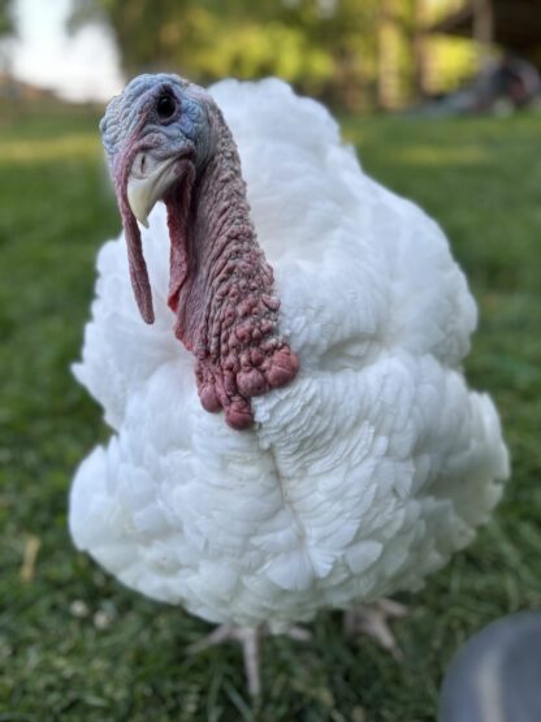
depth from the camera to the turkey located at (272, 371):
1.11 m.
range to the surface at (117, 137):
1.06 m.
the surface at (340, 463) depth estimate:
1.14 m.
